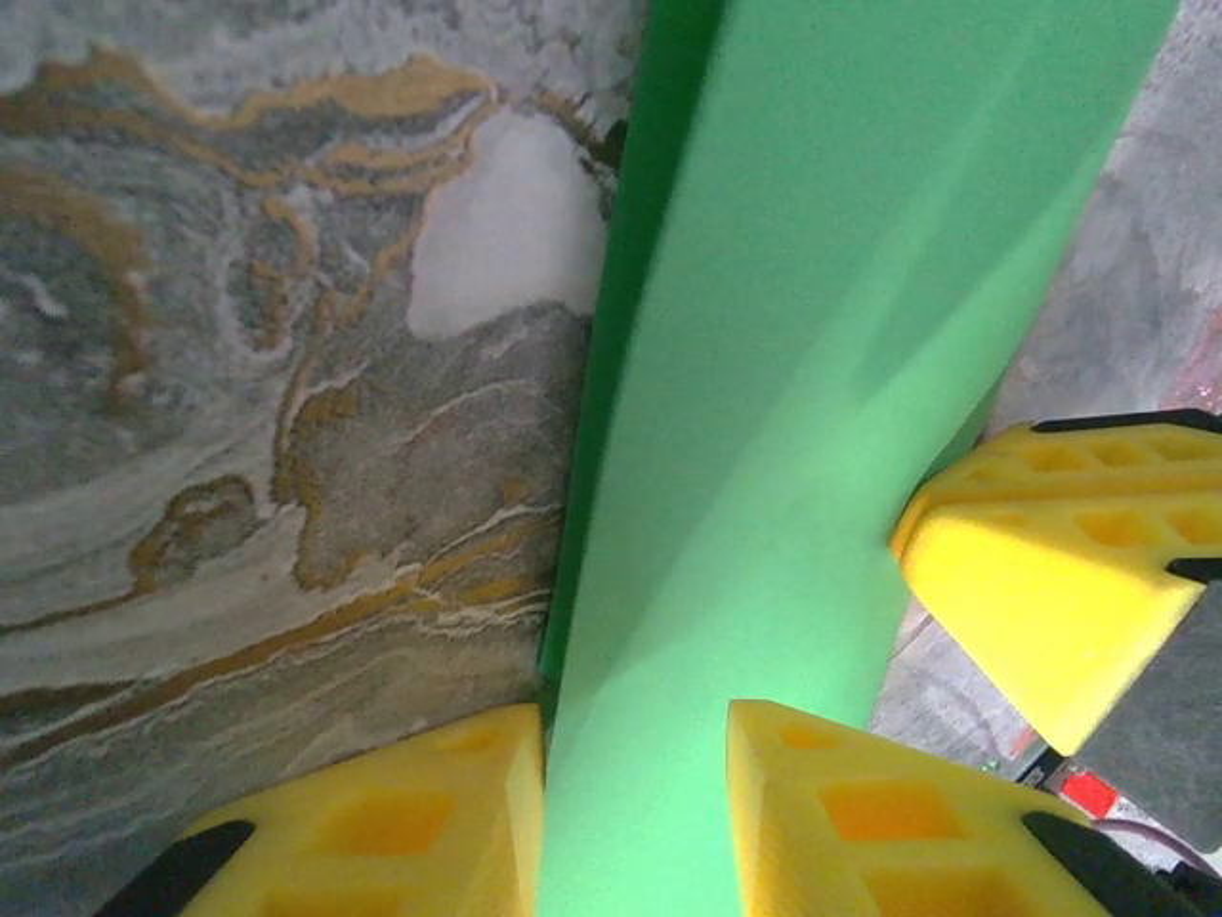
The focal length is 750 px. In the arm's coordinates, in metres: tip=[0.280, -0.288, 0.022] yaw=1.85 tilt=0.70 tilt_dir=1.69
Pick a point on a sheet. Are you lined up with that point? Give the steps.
Sheet: at (841, 287)
Spot straight below the gripper: (600, 710)
Gap right in the image ≈ 0.037 m
Gap up in the image ≈ 0.049 m
Image right, in the arm's axes = (cos(yaw), sin(yaw)) = (cos(1.85), sin(1.85)) = (-0.276, 0.961)
Image up, in the arm's axes = (-sin(yaw), cos(yaw)) = (-0.961, -0.276)
Move = gap right * image right + gap up * image up = 0.037 * (-0.276, 0.961) + 0.049 * (-0.961, -0.276) = (-0.057, 0.022) m
New position = tip + move = (0.280, -0.288) + (-0.057, 0.022) = (0.223, -0.266) m
Distance to move = sqrt((-0.057)^2 + 0.022^2) = 0.061 m
Lined up (within 0.02 m)? 0.061 >= 0.02, so no
